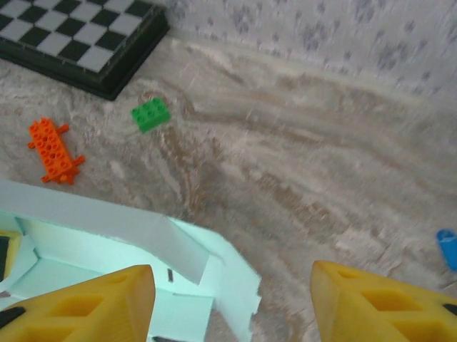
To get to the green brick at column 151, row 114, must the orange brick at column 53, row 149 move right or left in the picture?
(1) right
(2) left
(1)

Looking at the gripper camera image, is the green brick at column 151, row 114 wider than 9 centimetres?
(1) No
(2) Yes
(1)

